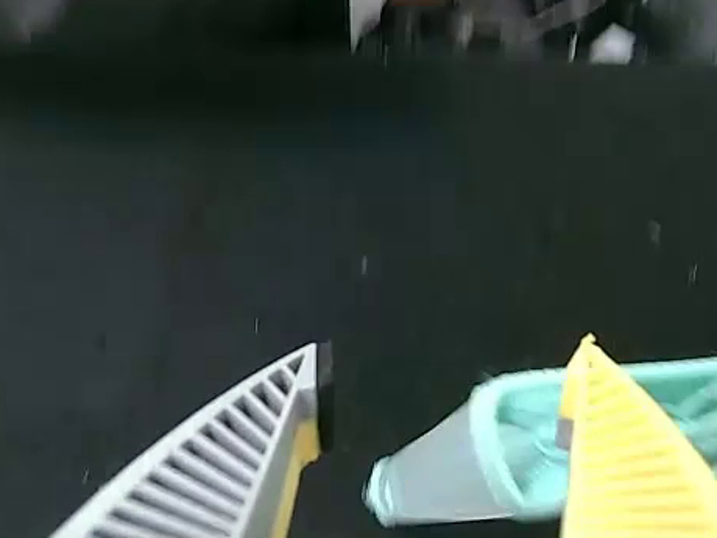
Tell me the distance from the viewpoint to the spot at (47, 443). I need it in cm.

~34.4 centimetres

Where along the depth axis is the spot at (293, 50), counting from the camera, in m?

~0.477 metres

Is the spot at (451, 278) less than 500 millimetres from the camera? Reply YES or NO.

YES

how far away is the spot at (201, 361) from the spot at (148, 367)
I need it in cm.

~2.7 centimetres

